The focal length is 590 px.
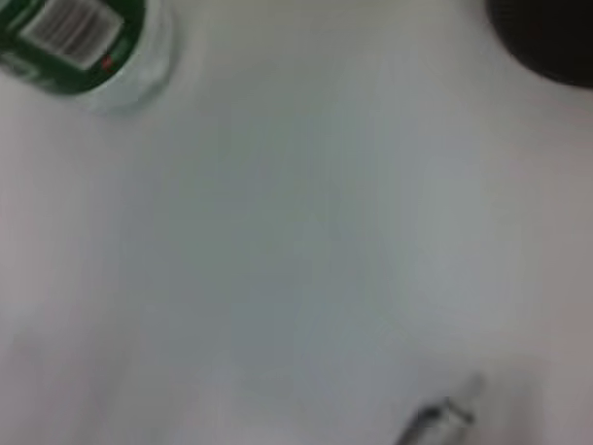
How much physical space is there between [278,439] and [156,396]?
0.050 metres

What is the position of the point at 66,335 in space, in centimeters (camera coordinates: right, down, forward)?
(-9.3, 4.6, 24.0)

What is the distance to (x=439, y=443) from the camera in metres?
0.193

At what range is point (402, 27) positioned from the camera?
0.213 meters

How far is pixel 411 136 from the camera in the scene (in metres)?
0.208

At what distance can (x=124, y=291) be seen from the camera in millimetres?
234

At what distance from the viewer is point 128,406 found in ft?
0.751

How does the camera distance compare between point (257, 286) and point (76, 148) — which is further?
point (76, 148)

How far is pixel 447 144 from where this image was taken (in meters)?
0.204

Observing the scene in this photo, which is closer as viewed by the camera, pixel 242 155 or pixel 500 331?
pixel 500 331

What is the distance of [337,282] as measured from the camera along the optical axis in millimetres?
210

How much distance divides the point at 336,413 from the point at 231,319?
2.01 inches

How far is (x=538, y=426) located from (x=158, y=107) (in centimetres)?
17.9

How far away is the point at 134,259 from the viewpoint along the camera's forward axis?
23.4cm

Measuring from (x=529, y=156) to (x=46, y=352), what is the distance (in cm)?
19.9

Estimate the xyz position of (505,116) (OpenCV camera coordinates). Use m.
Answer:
(0.070, -0.036, 0.200)

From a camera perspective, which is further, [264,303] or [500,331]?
[264,303]

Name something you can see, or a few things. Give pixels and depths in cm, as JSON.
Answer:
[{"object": "pen", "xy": [433, 431], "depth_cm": 19.5}]
